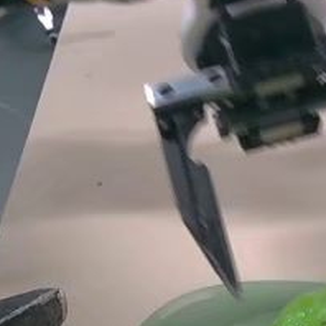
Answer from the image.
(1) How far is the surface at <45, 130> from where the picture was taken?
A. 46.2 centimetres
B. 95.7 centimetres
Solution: A
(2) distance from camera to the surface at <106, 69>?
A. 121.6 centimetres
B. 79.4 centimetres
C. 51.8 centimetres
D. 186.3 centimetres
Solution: C
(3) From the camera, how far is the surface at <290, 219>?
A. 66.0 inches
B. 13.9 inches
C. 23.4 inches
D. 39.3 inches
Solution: B
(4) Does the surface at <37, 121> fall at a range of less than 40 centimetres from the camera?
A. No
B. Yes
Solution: A
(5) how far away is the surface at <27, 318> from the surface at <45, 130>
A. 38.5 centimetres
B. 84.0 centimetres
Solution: A
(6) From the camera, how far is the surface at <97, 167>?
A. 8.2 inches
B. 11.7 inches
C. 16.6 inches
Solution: C
